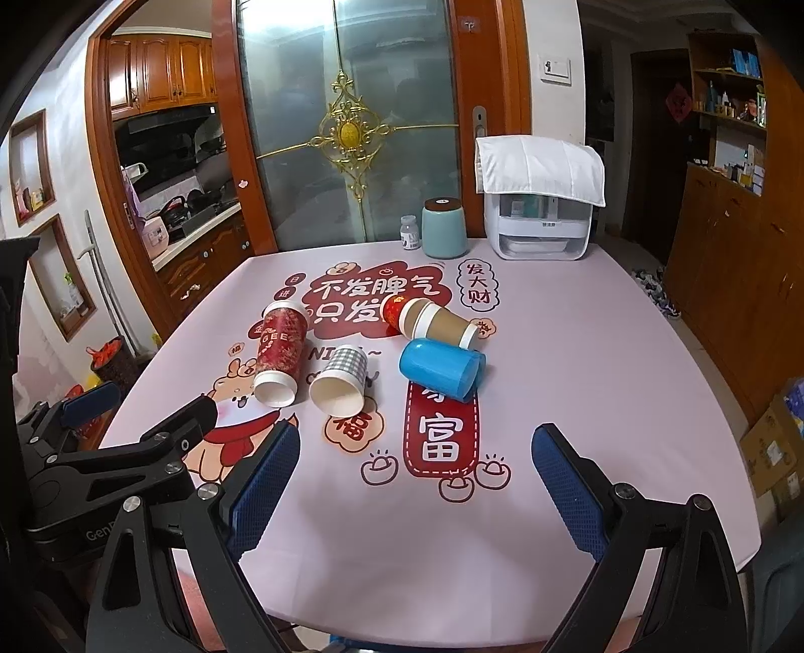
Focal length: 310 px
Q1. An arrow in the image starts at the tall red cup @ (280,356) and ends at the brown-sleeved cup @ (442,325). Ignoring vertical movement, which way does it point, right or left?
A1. right

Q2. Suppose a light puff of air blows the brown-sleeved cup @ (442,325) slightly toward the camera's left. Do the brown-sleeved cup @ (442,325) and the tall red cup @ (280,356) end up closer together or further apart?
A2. closer together

